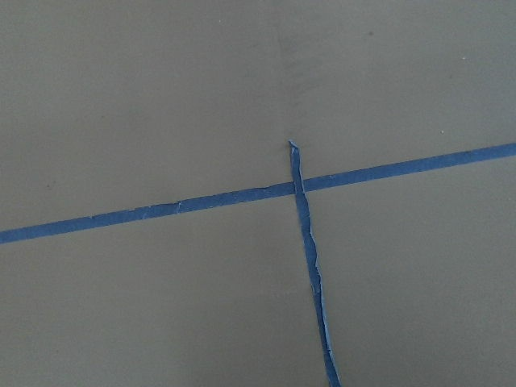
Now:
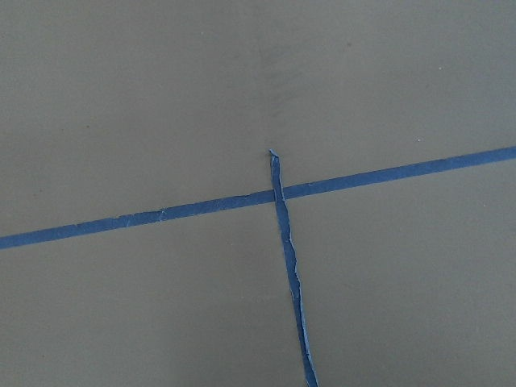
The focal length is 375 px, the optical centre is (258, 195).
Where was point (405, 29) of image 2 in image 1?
[428, 18]
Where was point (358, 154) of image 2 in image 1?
[380, 145]
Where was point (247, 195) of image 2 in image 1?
[267, 187]
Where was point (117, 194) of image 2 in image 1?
[133, 186]
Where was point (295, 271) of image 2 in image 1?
[316, 265]
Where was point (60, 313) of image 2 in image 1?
[74, 308]
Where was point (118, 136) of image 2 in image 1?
[134, 127]
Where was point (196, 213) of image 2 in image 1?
[214, 205]
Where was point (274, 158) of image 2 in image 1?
[294, 149]
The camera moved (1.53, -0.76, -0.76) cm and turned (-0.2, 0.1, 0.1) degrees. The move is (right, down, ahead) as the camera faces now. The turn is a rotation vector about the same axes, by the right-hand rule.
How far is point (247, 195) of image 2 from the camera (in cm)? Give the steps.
Same point in image 1: (267, 187)
Lens distortion: small
With the camera's turn undone = (267, 187) rotated by (0.2, -0.1, -0.1) degrees = (266, 186)
Shift in x = 266 - 247 = 19 px
Pixels from centre = 266 - 258 = 8 px
Depth = (focal length * move right - pixels from centre * move ahead) / shift = (375 * 1.53 - 8 * (-0.76)) / 19 = (573.75 - (-6.08)) / 19 = 579.83 / 19 = 30.5 cm
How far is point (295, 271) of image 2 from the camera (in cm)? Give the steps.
Same point in image 1: (316, 265)
Lens distortion: small
With the camera's turn undone = (316, 265) rotated by (0.2, -0.1, -0.1) degrees = (315, 264)
Shift in x = 315 - 295 = 20 px
Pixels from centre = 315 - 258 = 57 px
Depth = (focal length * move right - pixels from centre * move ahead) / shift = (375 * 1.53 - 57 * (-0.76)) / 20 = (573.75 - (-43.32)) / 20 = 617.07 / 20 = 30.9 cm
